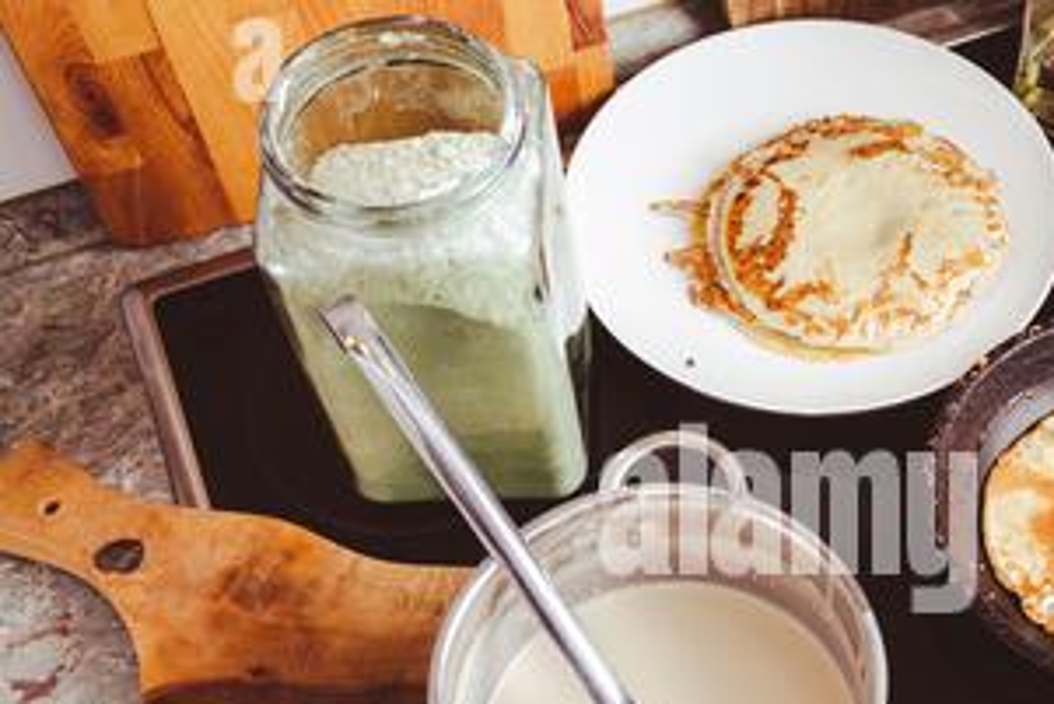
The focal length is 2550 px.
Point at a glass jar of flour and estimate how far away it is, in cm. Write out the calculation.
Pixel: (428, 250)
Endpoints: (358, 26), (509, 495)
Apparent span = √((509 − 358)² + (495 − 26)²) = 493 px
Physical span ≈ 21.8 cm
Depth = focal length × physical span ÷ apparent span = 2550 × 21.8 ÷ 493 = 112.8 cm
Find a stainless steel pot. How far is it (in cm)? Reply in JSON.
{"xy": [618, 562], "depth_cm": 113.5}
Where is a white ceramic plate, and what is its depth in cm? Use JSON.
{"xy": [754, 110], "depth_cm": 136.4}
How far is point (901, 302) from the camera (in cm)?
127.8
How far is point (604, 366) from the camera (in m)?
1.30
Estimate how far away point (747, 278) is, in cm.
128.8
